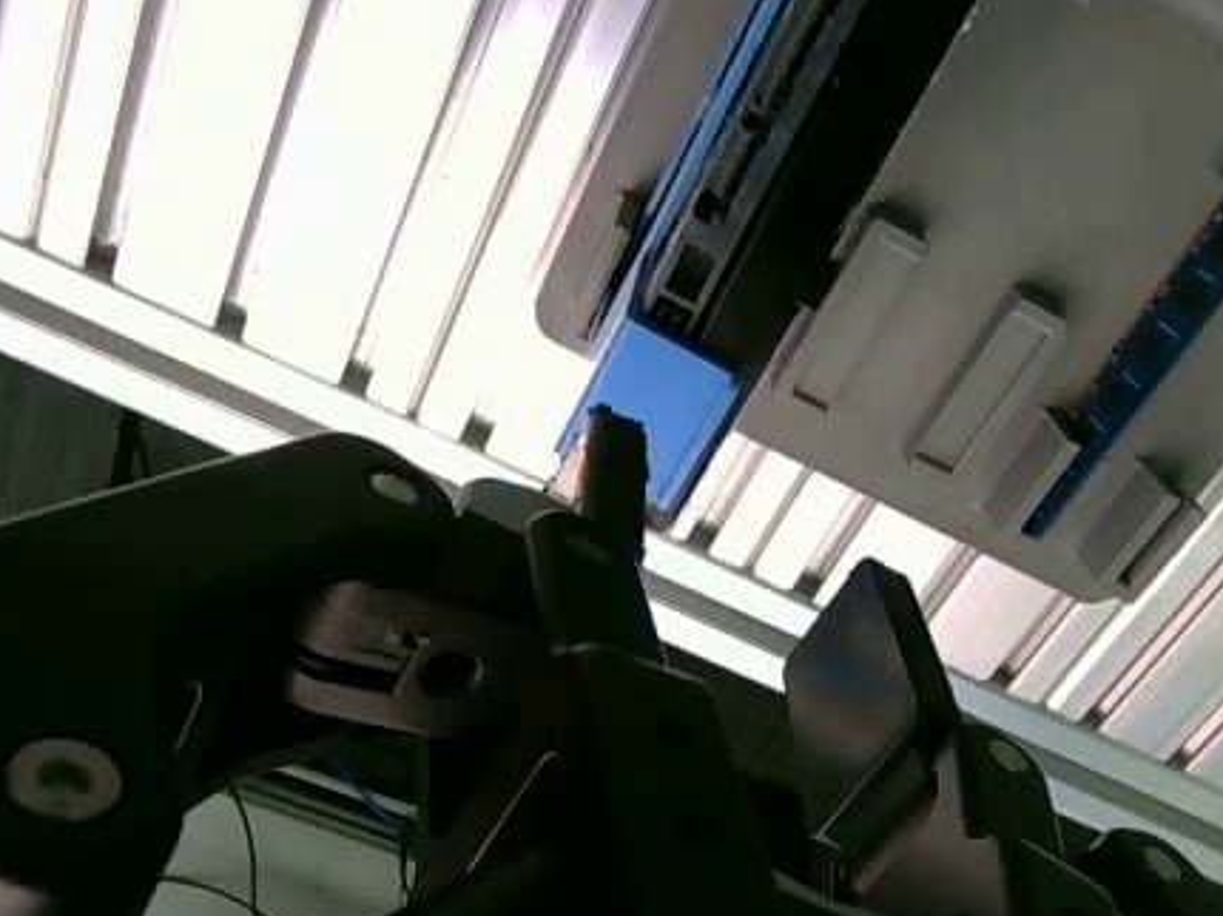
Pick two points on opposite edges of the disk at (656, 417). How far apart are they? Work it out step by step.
True size ≈ 2.1 cm
Edge pixels: (594, 381), (709, 449)
Size in the image = √((709 - 594)² + (449 - 381)²) = 134 px
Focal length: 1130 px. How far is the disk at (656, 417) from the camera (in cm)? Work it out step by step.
Distance = focal length × true size / size in the image = 1130 × 2.1 / 134 = 17.7 cm
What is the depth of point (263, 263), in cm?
32.4
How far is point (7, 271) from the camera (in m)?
0.327
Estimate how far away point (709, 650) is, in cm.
38.6
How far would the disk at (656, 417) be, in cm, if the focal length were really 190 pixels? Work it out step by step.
Distance = focal length × true size / size in the image = 190 × 2.1 / 134 = 3.0 cm
